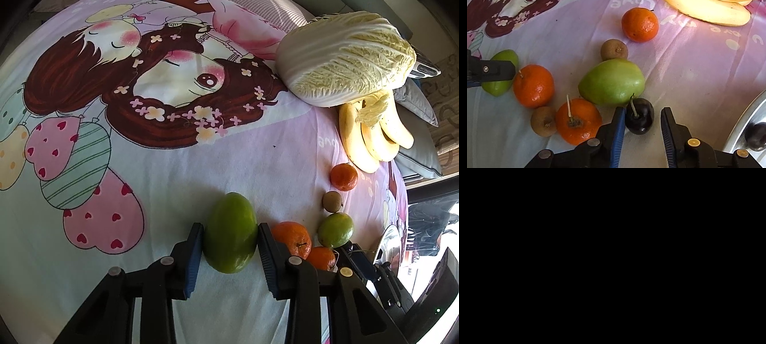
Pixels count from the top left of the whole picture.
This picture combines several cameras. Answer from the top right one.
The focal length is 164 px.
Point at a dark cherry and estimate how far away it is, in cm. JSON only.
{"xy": [640, 116], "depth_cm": 11.4}
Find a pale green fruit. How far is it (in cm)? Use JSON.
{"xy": [612, 82], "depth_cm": 11.9}
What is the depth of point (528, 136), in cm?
11.5
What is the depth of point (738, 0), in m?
0.17
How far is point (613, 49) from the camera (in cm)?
14.3
